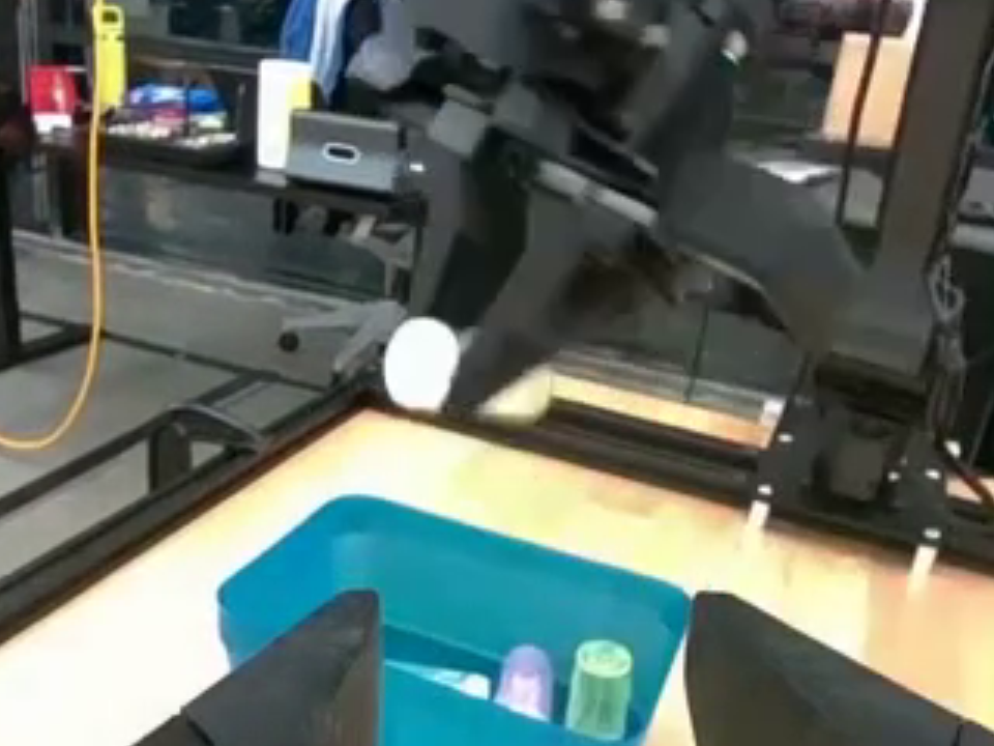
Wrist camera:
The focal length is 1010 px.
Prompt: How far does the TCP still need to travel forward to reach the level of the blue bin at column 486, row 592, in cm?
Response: Approximately 35.8 cm.

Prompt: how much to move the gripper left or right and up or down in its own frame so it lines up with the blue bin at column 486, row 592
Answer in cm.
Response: Right by 1.0 cm / down by 17.3 cm.

